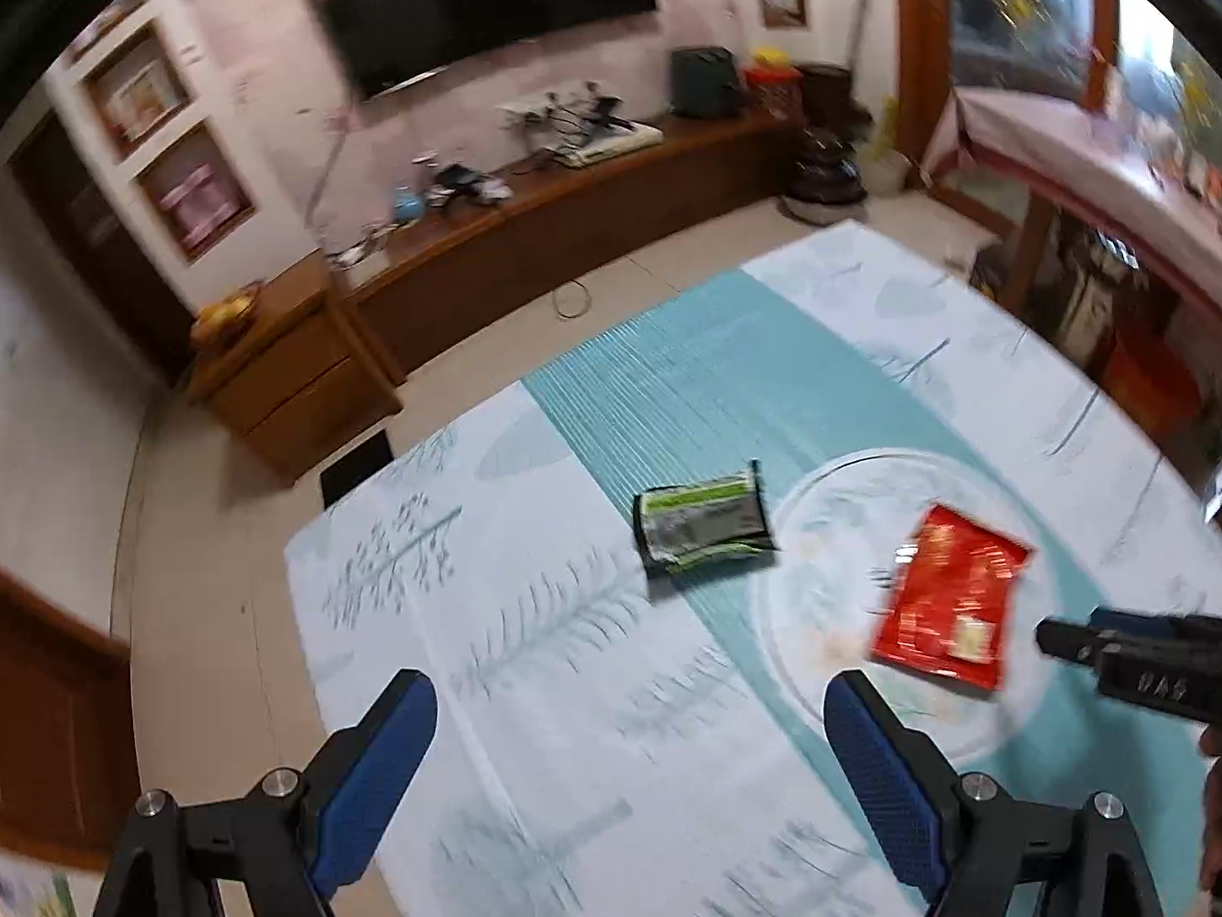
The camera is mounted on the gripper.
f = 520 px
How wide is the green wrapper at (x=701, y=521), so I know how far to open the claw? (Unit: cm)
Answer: 4.6
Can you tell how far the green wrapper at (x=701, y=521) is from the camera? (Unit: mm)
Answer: 299
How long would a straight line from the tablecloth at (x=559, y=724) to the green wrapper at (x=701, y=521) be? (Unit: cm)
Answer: 14.1
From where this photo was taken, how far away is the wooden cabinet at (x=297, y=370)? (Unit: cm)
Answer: 113.1
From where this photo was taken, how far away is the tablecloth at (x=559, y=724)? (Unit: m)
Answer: 0.274
